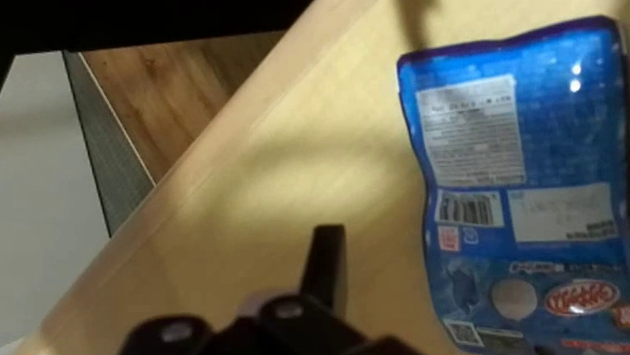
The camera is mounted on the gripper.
The depth of pixel (392,312) minus the depth of the blue packet at (555,153) comes out to 87 mm.
Pixel (462,120) sits 213 mm from the camera.
Of pixel (436,61) and pixel (245,288), the one sitting further away is pixel (245,288).
In this photo, of pixel (458,326) and pixel (50,74), the more distant one is pixel (50,74).
The actual distance between the blue packet at (555,153) and pixel (471,267) is close to 55 mm.
